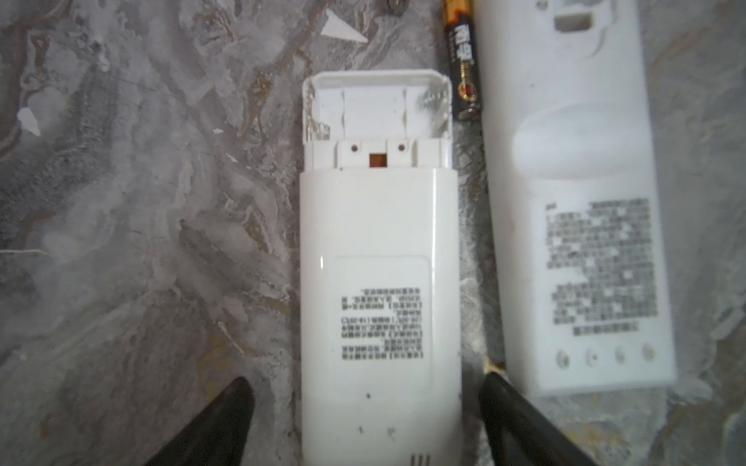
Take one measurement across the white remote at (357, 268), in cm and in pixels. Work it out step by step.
Actual size ≈ 5.2 cm
Edges: (300, 269), (459, 267)
Apparent size = √((459 − 300)² + (269 − 267)²) = 159 px
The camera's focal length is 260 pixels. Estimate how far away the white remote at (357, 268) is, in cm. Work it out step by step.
Distance = focal length × actual size ÷ apparent size = 260 × 5.2 ÷ 159 = 8.5 cm
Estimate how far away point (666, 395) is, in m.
0.095
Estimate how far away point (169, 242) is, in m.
0.103
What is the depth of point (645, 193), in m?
0.080
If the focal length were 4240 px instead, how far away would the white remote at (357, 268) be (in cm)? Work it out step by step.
Distance = focal length × actual size ÷ apparent size = 4240 × 5.2 ÷ 159 = 138.7 cm
